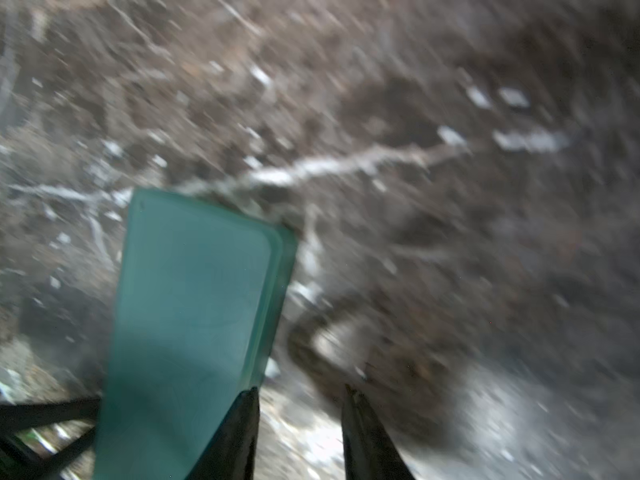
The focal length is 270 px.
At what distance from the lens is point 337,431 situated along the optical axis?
0.115 m

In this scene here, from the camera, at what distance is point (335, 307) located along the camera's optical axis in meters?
0.111

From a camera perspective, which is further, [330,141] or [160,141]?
[160,141]

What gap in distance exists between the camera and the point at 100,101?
0.470ft

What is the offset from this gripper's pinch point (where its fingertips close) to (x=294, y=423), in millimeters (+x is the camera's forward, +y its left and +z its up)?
(27, 4, -26)

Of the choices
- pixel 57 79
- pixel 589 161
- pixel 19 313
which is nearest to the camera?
pixel 589 161

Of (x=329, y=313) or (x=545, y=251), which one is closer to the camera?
(x=545, y=251)

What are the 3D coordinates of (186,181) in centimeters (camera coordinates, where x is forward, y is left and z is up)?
(12.9, 6.7, 2.7)

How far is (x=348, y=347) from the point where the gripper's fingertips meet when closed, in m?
0.028

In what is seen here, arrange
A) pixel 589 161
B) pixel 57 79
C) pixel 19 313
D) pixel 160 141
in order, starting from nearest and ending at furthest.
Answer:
pixel 589 161
pixel 160 141
pixel 57 79
pixel 19 313

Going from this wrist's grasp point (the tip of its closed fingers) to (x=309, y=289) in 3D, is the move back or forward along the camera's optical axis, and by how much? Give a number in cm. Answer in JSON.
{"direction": "forward", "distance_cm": 2.0}

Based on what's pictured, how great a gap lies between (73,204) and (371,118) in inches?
7.25

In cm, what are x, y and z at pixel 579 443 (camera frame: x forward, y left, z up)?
(9.1, -8.1, -5.9)

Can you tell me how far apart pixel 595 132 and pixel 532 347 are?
0.204 feet

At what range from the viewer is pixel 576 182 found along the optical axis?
87 mm

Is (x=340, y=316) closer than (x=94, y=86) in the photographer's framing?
Yes

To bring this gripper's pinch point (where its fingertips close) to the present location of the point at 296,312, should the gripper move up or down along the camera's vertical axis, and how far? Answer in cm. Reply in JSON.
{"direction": "up", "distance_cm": 2.2}

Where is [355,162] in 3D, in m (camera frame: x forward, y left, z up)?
(0.105, -0.013, 0.027)

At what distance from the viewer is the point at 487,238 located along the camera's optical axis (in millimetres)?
94

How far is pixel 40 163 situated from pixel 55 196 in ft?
0.080

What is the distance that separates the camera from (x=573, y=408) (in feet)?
0.298

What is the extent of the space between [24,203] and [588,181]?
30.2 centimetres

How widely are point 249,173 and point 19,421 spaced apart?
153mm

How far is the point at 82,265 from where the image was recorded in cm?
15.9

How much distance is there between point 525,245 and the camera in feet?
0.300

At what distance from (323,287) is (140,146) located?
12.0cm

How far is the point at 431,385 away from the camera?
0.103 meters
